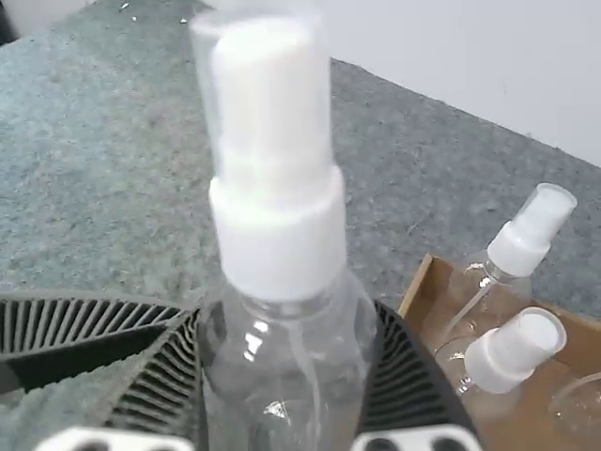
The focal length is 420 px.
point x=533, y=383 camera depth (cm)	27.0
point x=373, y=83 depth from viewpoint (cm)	44.5
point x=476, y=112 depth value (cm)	41.2
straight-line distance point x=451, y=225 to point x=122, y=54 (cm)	39.3
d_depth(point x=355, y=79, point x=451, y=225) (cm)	10.9
